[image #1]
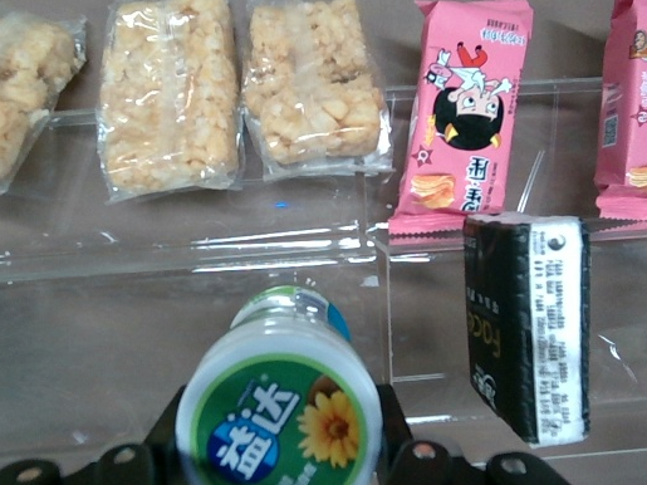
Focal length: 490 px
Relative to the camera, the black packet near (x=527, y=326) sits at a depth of 15.6 centimetres.
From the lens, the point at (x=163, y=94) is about 24.5 centimetres away.
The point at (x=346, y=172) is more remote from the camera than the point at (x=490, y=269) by 7.0 centimetres.
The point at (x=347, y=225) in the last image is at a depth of 28.9 centimetres.
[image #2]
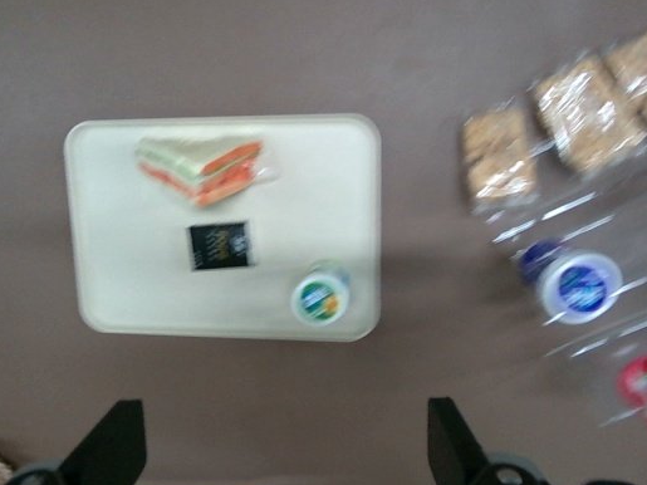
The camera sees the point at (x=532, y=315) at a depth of 57.2 centimetres.
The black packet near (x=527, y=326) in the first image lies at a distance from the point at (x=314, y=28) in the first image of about 18.6 centimetres.
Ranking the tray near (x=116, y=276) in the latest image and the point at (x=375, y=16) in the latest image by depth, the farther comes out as the tray near (x=116, y=276) in the latest image.
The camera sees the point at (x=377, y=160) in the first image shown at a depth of 23.7 centimetres.
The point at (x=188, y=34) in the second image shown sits 55.5 centimetres from the camera.
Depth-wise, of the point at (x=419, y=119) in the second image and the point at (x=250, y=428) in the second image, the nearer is the point at (x=419, y=119) in the second image.
